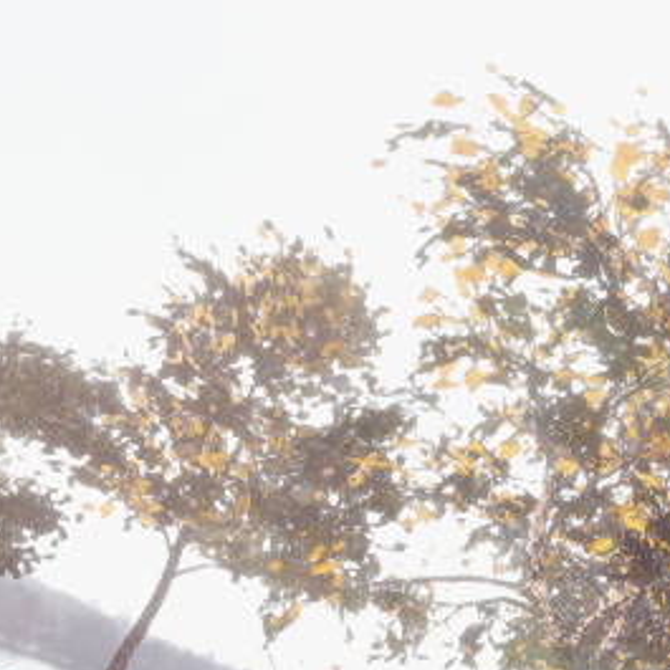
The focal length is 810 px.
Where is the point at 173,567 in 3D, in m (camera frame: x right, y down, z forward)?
(-10.02, 15.13, 52.11)

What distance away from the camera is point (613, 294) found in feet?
83.5

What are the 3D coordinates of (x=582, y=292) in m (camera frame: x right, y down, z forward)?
(7.85, -1.26, 25.00)

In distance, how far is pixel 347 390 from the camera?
57.7 metres

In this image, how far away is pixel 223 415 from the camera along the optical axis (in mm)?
44892

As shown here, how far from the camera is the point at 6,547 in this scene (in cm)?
4675

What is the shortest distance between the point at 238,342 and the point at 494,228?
98.3 ft

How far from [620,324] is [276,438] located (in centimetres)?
2449

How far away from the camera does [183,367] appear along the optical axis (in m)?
60.8

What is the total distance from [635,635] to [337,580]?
24696mm

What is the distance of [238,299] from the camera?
173ft

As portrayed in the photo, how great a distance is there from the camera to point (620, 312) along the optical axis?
25024 millimetres

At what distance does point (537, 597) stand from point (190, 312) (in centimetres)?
3153

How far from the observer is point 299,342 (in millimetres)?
54230

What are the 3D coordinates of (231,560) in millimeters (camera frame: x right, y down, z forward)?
(-7273, 16706, 59059)

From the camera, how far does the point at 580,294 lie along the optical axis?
24.9 meters
